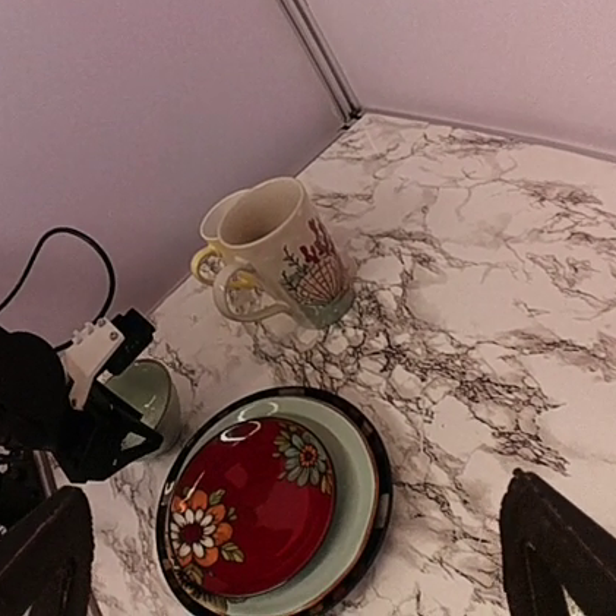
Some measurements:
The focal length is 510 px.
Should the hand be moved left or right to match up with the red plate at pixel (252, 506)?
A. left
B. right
A.
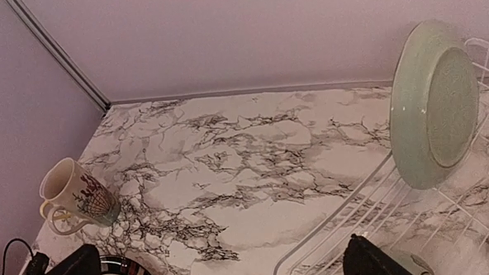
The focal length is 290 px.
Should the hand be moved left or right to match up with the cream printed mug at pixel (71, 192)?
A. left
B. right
A.
